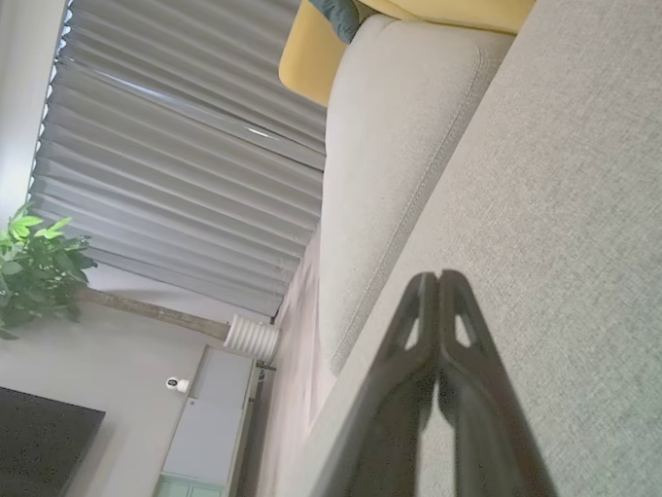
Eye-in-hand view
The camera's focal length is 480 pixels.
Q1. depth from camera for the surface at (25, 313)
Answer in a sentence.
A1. Seen from the camera, the surface at (25, 313) lies at a depth of 3.42 m.

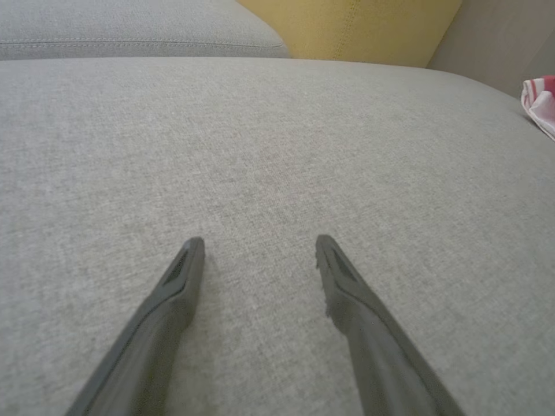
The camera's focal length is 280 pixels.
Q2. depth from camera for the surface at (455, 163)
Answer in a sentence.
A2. Seen from the camera, the surface at (455, 163) lies at a depth of 0.21 m.

